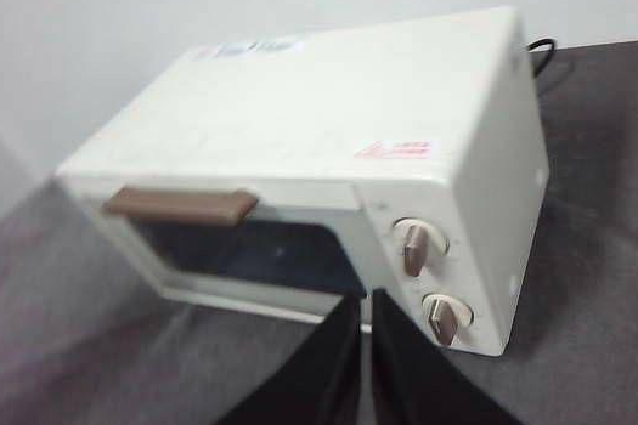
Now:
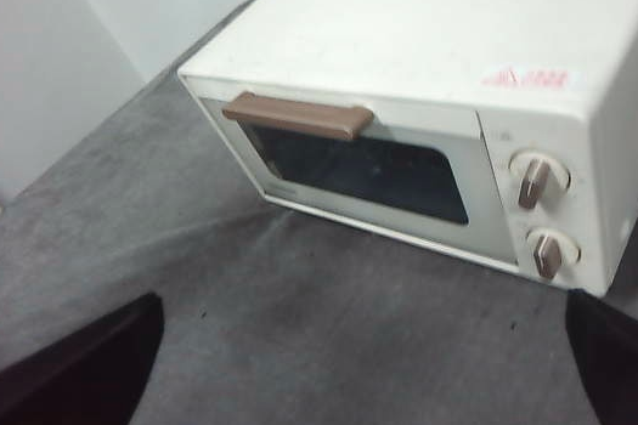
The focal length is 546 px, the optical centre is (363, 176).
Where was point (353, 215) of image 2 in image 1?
[256, 301]
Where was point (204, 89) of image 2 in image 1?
[86, 187]
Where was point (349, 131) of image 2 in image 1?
[233, 216]
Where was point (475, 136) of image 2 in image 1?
[356, 208]
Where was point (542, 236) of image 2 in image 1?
[435, 301]
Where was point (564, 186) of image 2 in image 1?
[444, 249]
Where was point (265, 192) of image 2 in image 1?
[163, 288]
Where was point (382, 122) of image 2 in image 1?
[267, 203]
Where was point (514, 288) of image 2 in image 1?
hidden
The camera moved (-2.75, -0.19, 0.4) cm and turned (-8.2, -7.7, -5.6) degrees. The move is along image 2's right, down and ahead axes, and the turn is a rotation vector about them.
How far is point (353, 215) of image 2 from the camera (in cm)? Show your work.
Same point in image 1: (256, 301)
Lens distortion: small
Without the rotation = (256, 301) rotated by (8.2, 7.7, 5.6) degrees = (325, 212)
Disparity in x = 325 - 353 = -28 px
Pixels from centre = 325 - 363 = -38 px
Depth = (focal length * move right - pixels from centre * move ahead) / disparity = (546 * (-2.75) - (-38) * 0.4) / (-28) = (-1501.5 - (-15.2)) / (-28) = -1486.3 / (-28) = 53.1 cm
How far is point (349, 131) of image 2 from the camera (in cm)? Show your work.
Same point in image 1: (233, 216)
Lens distortion: small
Without the rotation = (233, 216) rotated by (8.2, 7.7, 5.6) degrees = (309, 129)
Disparity in x = 309 - 349 = -40 px
Pixels from centre = 309 - 363 = -54 px
Depth = (focal length * move right - pixels from centre * move ahead) / disparity = (546 * (-2.75) - (-54) * 0.4) / (-40) = (-1501.5 - (-21.6)) / (-40) = -1479.9 / (-40) = 37.0 cm
